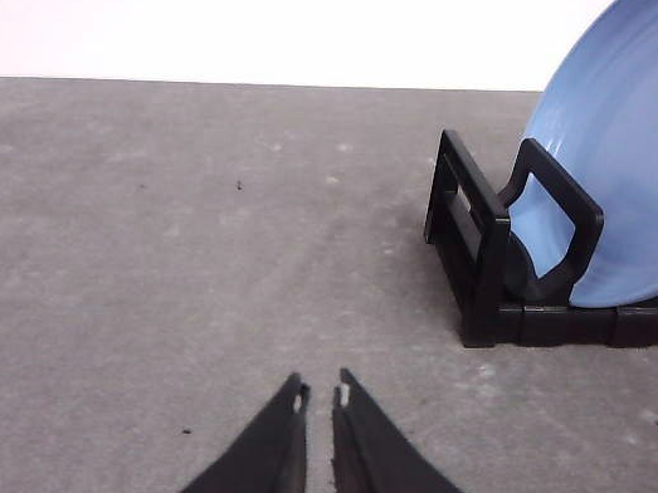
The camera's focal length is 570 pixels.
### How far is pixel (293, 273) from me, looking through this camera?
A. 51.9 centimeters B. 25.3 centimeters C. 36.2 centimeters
C

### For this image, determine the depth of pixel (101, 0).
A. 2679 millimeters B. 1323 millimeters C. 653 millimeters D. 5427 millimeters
C

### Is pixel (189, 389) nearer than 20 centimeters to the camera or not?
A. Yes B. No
B

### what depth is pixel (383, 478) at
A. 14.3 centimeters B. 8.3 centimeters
B

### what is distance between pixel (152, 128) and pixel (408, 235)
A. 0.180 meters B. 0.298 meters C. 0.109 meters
B

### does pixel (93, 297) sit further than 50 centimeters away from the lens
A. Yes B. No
B

